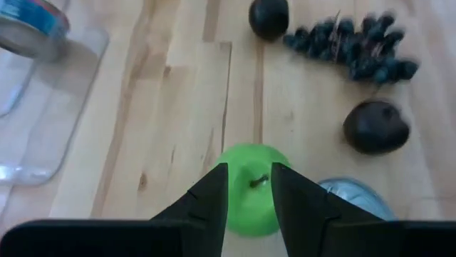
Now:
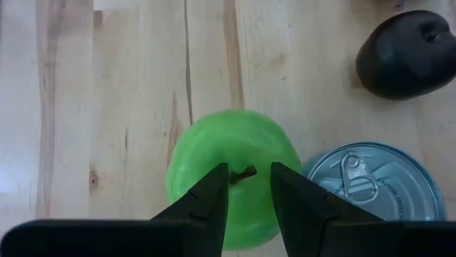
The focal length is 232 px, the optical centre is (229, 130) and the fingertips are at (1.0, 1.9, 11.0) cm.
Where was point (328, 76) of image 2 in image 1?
[323, 133]
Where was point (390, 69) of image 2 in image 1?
[364, 133]
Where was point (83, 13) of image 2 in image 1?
[158, 66]
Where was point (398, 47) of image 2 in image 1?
[369, 120]
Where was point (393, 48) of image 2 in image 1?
[366, 120]
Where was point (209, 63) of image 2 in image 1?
[240, 111]
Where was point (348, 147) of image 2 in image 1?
[333, 180]
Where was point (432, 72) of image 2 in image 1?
[387, 139]
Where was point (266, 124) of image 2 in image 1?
[279, 152]
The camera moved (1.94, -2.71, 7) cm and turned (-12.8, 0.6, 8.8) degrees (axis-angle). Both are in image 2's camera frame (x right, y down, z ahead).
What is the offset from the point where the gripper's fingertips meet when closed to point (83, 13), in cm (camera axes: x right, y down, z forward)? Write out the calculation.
Match in image 1: (158, 66)
Lens distortion: small
Without the rotation = (158, 66) rotated by (12.8, -0.6, -8.8) degrees = (135, 19)
Disparity in x = 135 - 83 = 52 px
Pixels from centre = 135 - 229 = -94 px
Depth = (focal length × move right - pixels from centre × move ahead) / disparity = (232 × 1.94 - (-94) × 7) / 52 = (450.08 - (-658)) / 52 = 1108.08 / 52 = 21.3 cm
Right of the camera ≈ -13.7 cm
Down from the camera ≈ -10.9 cm
Offset = (right, down, depth) - fingertips = (-13.7, -10.9, 21.3) - (1.0, 1.9, 11.0) = (-14.7, -12.8, 10.3) cm
Between the fingers? no
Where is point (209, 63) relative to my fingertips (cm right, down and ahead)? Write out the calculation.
Match in image 1: (240, 111)
Lens distortion: small
Without the rotation = (240, 111) rotated by (12.8, -0.6, -8.8) degrees = (231, 56)
Disparity in x = 231 - 209 = 22 px
Pixels from centre = 231 - 229 = 2 px
Depth = (focal length × move right - pixels from centre × move ahead) / disparity = (232 × 1.94 - 2 × 7) / 22 = (450.08 - 14) / 22 = 436.08 / 22 = 19.8 cm
Right of the camera = (x - centre x) × depth / focal length = (209 - 229) × 19.8 / 232 = -1.7 cm
Down from the camera = (y - centre y) × depth / focal length = (63 - 130) × 19.8 / 232 = -5.7 cm
Offset = (right, down, depth) - fingertips = (-1.7, -5.7, 19.8) - (1.0, 1.9, 11.0) = (-2.7, -7.6, 8.8) cm
Between the fingers? no
